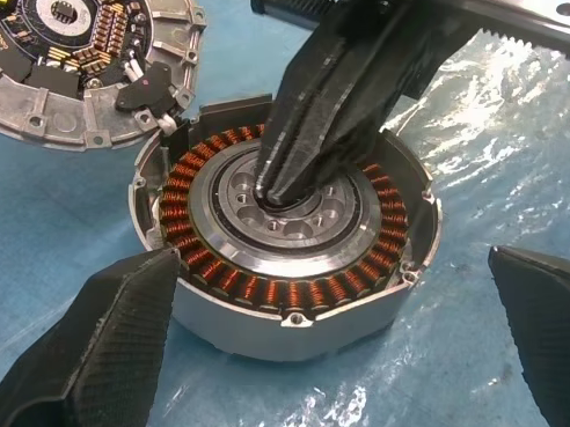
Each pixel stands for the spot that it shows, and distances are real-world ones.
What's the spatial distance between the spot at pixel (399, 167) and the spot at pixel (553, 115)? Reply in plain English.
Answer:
Looks like 16.2 cm.
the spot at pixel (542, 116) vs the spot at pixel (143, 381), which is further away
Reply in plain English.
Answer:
The spot at pixel (542, 116) is deeper.
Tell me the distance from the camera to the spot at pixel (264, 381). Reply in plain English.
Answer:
Close to 13.9 cm.
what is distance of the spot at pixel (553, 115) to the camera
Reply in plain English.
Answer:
It's about 25.8 cm away.
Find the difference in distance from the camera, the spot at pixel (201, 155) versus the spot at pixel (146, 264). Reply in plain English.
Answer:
6.7 cm more distance.
